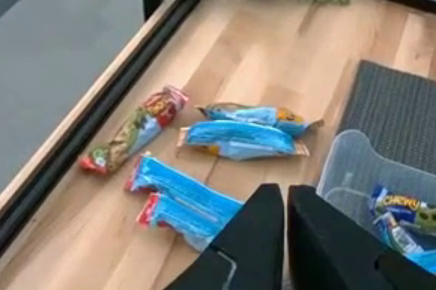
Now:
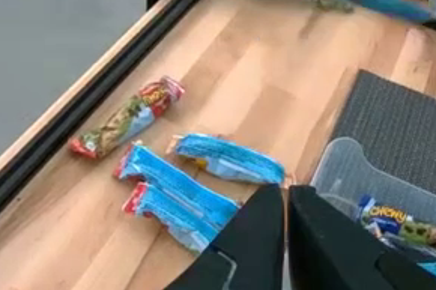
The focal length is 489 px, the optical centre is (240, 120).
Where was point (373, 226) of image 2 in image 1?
[387, 215]
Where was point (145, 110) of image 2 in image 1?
[150, 121]
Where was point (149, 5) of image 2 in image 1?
[146, 16]
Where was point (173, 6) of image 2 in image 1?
[170, 16]
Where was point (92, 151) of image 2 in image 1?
[102, 166]
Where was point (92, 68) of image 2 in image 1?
[95, 84]
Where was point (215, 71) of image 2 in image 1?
[217, 76]
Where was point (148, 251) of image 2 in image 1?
[165, 261]
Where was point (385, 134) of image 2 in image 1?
[392, 123]
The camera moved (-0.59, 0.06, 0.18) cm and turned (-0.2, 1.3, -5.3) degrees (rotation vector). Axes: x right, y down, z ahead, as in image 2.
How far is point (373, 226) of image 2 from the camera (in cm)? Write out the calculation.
Same point in image 1: (387, 215)
Lens distortion: small
With the camera's turn undone = (387, 215) rotated by (0.2, -1.3, 5.3) degrees = (366, 225)
Shift in x = 366 - 373 = -7 px, too small to triangulate
Depth ≈ 44.7 cm
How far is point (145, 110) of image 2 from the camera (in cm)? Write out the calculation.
Same point in image 1: (150, 121)
Lens distortion: small
With the camera's turn undone = (150, 121) rotated by (0.2, -1.3, 5.3) degrees = (139, 110)
Shift in x = 139 - 145 = -6 px, too small to triangulate
Depth ≈ 50.2 cm
